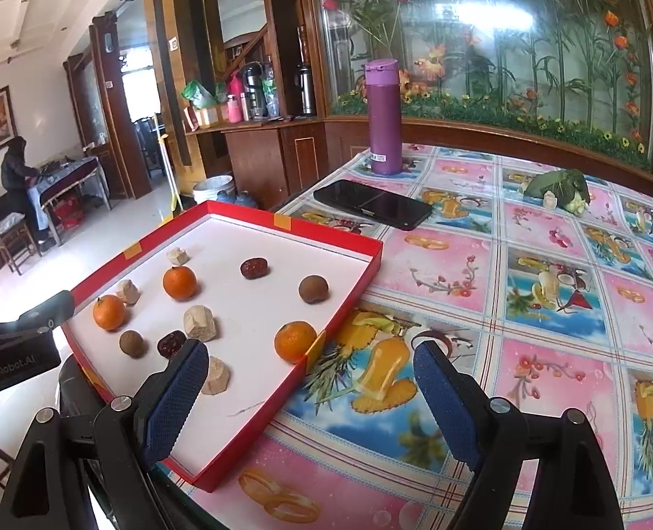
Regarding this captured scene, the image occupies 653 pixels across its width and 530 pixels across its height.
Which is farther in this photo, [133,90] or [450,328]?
[133,90]

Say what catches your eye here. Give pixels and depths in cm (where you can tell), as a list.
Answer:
- red-rimmed white tray (348,295)
- purple flask (384,118): 49.2 cm
- black phone (372,205): 40.7 cm
- patterned tablecloth (527,325): 22.0 cm

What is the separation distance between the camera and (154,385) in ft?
0.246

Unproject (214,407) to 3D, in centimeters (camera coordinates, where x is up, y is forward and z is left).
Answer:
(-10.1, 18.2, 7.7)

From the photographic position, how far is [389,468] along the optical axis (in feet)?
0.474

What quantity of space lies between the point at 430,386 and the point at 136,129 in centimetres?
436.8

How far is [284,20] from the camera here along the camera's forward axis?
4.092ft

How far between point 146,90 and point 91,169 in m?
1.485

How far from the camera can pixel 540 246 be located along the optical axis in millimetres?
314

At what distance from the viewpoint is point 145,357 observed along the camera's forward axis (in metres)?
0.211

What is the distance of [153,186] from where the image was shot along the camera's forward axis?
133.78 inches

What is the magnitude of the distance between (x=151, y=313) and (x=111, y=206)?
3.870 meters

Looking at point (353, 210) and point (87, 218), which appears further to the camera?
point (87, 218)

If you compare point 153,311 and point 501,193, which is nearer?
point 153,311

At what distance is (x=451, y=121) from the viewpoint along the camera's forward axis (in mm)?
1164

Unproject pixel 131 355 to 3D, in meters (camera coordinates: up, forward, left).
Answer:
(-0.080, 0.210, 0.168)

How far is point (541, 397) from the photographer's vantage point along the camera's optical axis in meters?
0.162

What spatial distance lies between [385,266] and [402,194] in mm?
197
